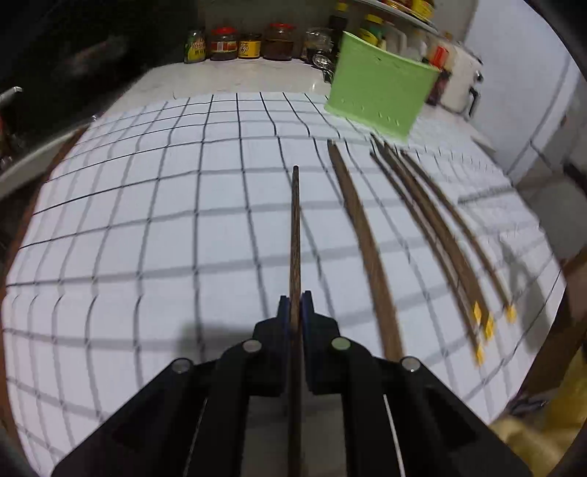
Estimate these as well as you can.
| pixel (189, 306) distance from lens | 12.0cm |
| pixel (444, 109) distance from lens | 58.1cm |
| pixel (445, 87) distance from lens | 46.4cm |
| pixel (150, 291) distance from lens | 11.9cm |
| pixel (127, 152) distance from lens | 18.3cm |
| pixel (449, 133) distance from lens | 39.9cm |
